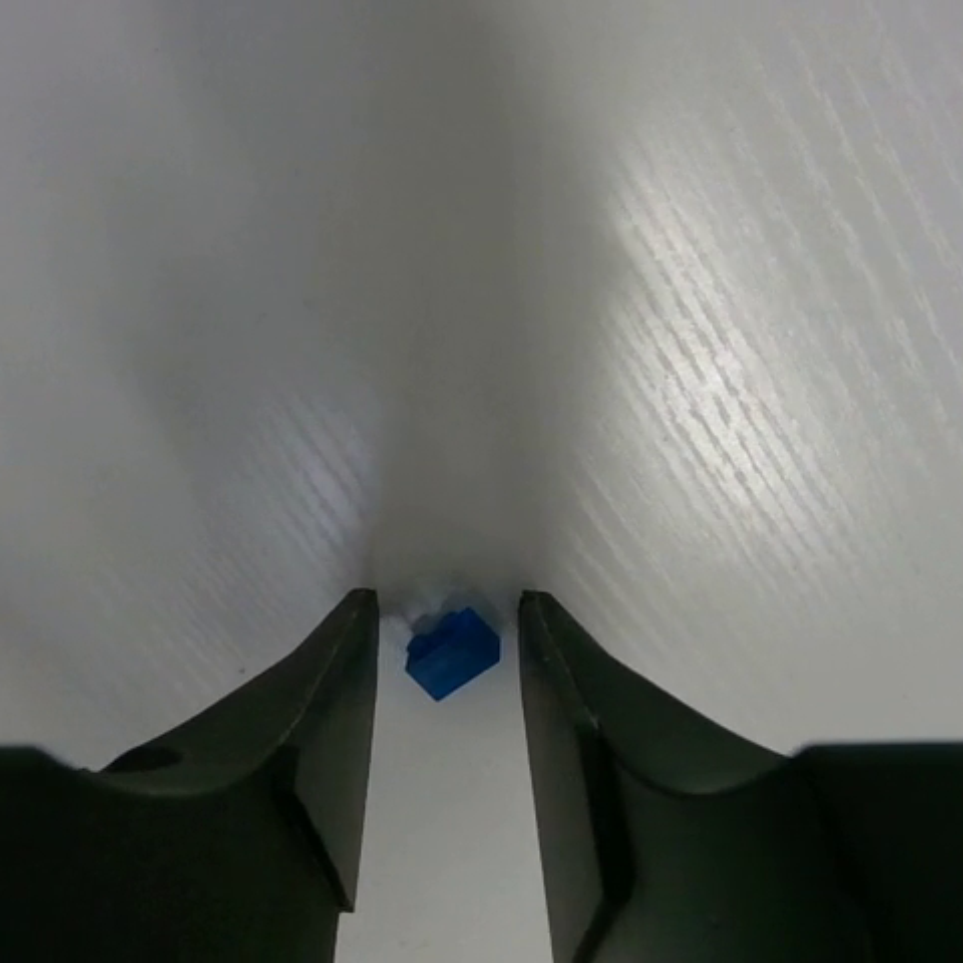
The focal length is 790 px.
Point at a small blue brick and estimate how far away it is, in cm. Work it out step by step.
Position in the image: (458, 651)
Endpoints: (415, 679), (488, 626)
Apparent size = √((488 - 415)² + (679 - 626)²) = 90 px
Actual size ≈ 1.7 cm
Distance = focal length × actual size / apparent size = 790 × 1.7 / 90 = 14.9 cm
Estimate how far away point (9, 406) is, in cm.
13.6
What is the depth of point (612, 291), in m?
0.124
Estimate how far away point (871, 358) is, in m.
0.126
